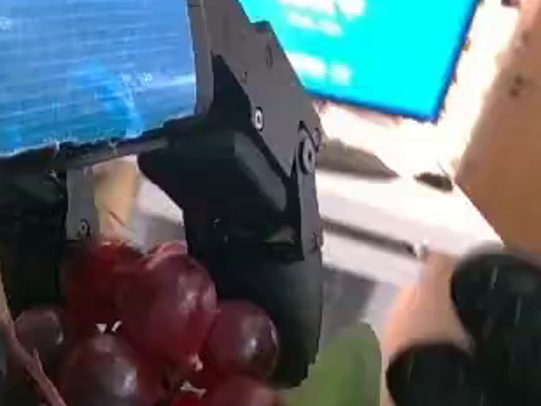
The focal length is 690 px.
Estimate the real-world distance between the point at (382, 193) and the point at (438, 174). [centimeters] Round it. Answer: 27 centimeters
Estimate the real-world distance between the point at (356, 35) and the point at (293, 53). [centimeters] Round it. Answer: 12 centimeters
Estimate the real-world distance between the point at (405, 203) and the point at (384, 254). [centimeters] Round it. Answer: 10 centimeters
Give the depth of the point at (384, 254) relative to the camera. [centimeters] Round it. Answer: 126 centimeters
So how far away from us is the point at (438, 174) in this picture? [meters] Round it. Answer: 1.53 meters
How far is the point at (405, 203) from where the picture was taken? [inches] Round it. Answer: 51 inches
